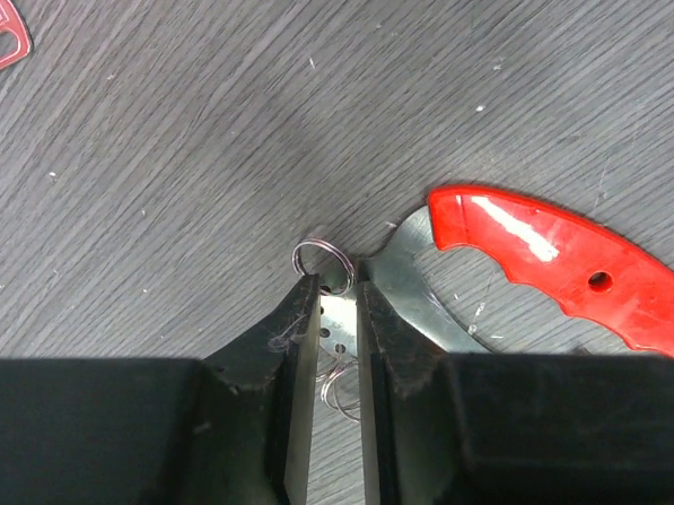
If this image were mirrored top-to-bottom, would the red-tagged key at (x=0, y=16) then be to the right or left of the curved red plastic grip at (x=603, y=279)? Format: JSON
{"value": "left"}
Sweeping your eyes left to right across the picture, which one do you see second, the red-tagged key at (x=0, y=16) or the curved red plastic grip? Format: JSON
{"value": "the curved red plastic grip"}
